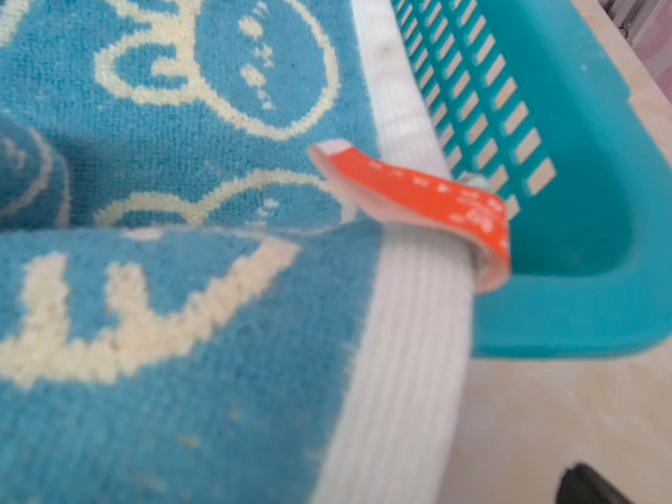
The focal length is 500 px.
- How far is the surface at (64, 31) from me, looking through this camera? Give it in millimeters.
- 114 mm
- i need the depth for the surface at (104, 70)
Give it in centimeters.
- 11.8 cm
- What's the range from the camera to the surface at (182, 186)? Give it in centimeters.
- 12.4 cm
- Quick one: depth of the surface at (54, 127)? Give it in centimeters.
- 11.4 cm
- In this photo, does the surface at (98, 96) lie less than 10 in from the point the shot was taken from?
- yes
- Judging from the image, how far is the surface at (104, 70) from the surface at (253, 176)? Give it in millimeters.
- 45 mm
